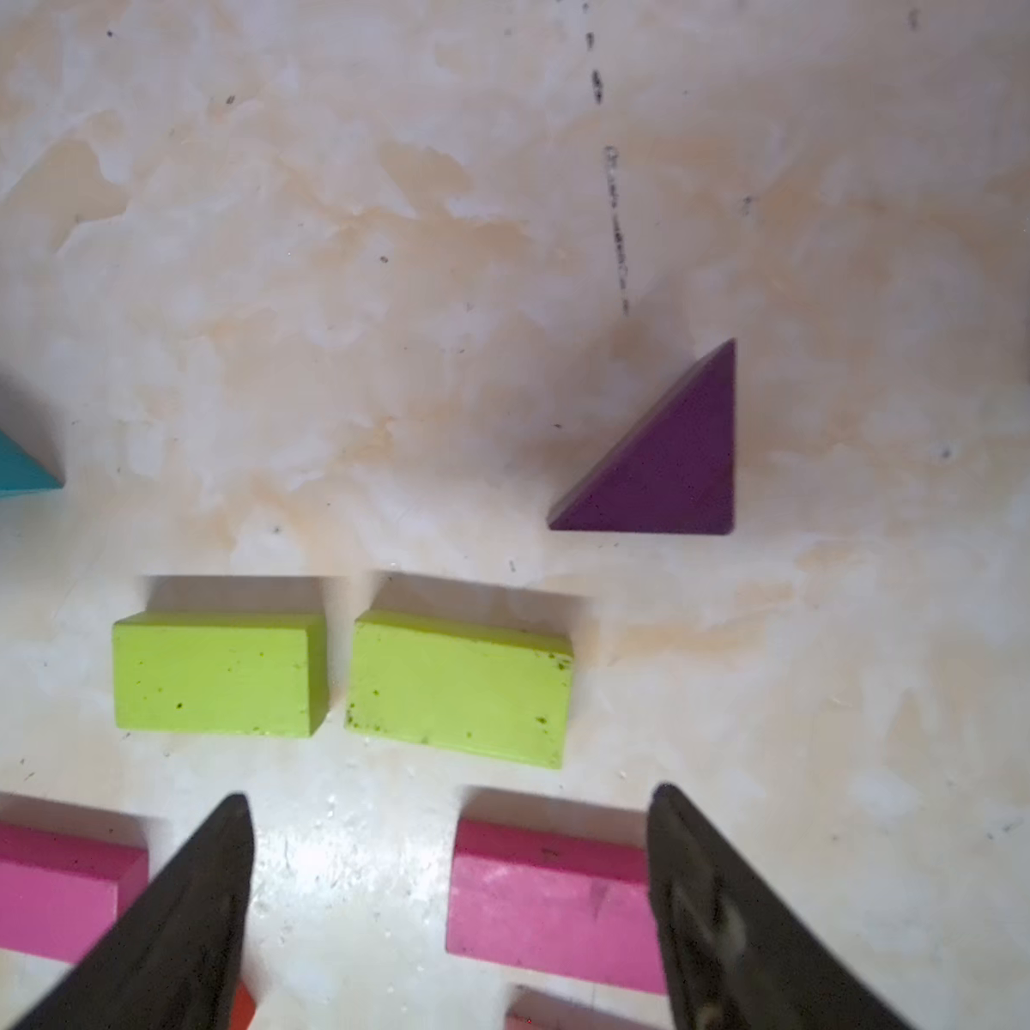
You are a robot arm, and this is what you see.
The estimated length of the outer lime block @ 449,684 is 2 in.
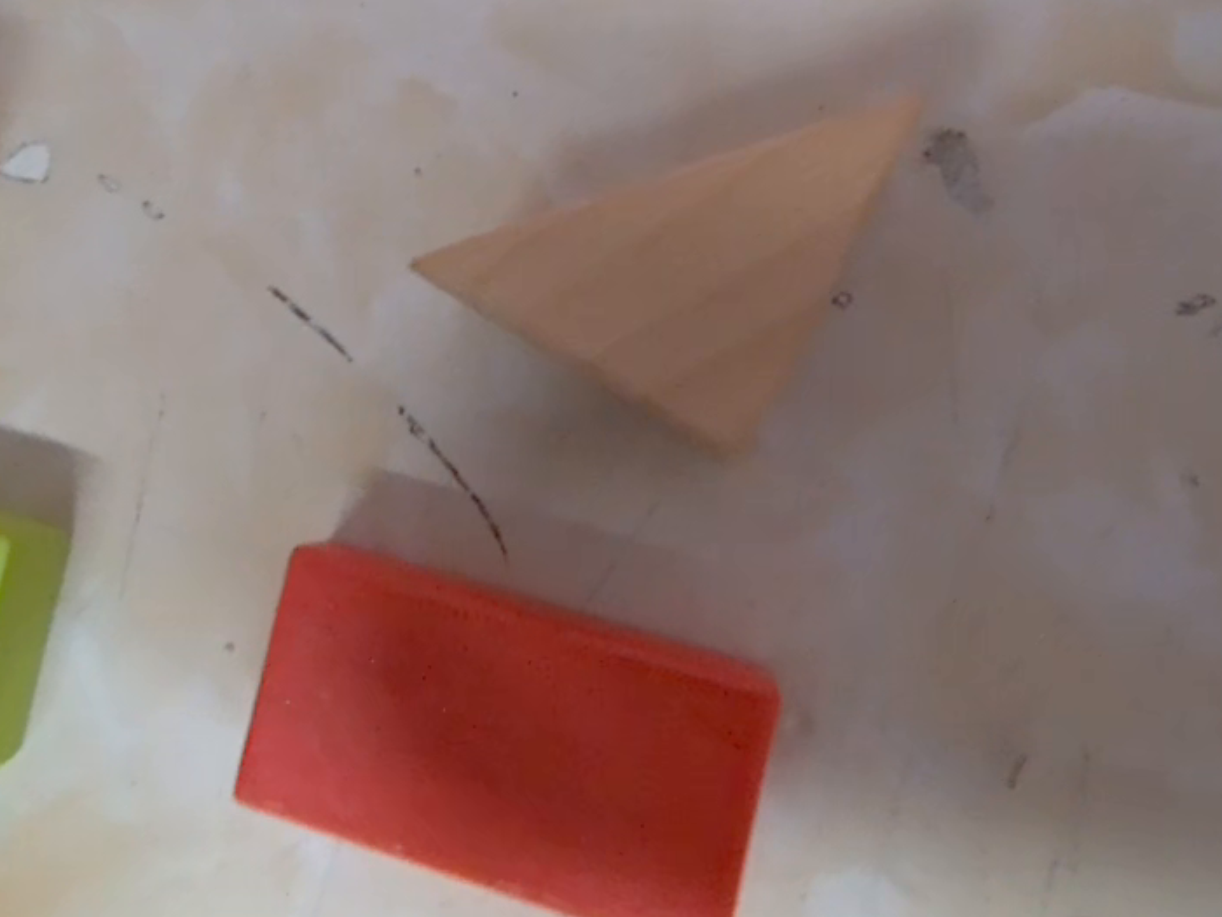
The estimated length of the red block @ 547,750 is 2 in.
